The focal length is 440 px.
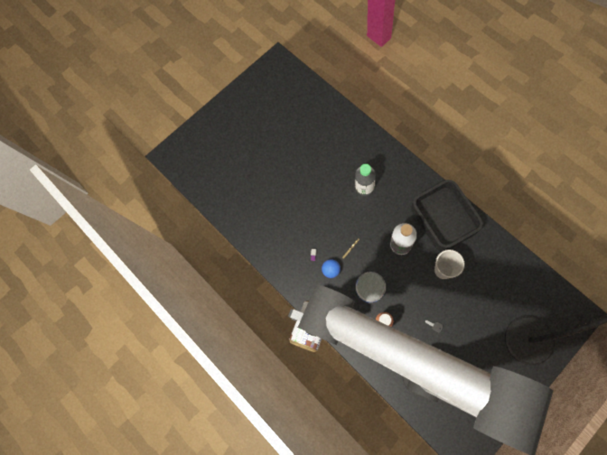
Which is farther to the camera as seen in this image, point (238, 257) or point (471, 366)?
point (238, 257)

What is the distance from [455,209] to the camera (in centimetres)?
128.0

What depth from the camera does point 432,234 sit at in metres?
1.221

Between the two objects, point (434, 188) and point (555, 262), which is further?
point (555, 262)

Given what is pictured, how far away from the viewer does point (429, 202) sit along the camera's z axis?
1.296 meters

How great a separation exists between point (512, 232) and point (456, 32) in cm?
107.7

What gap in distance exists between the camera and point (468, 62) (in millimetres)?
2105

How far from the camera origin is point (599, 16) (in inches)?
82.31

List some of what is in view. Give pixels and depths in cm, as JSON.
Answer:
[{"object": "tray", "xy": [446, 215], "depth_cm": 127.9}, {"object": "bottle", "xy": [403, 238], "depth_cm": 114.6}, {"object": "ball", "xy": [331, 268], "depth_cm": 122.7}]

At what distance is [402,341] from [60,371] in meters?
1.758

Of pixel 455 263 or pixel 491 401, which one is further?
pixel 455 263

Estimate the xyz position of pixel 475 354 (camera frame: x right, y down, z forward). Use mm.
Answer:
(473, 349, 1162)

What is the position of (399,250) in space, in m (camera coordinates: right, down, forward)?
(0.274, 0.066, 1.220)

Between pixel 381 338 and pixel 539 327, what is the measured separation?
2.254 ft

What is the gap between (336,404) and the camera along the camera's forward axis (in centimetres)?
174.1

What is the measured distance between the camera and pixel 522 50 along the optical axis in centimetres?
208.9

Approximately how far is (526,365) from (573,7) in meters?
1.957

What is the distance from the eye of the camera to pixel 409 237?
114.4cm
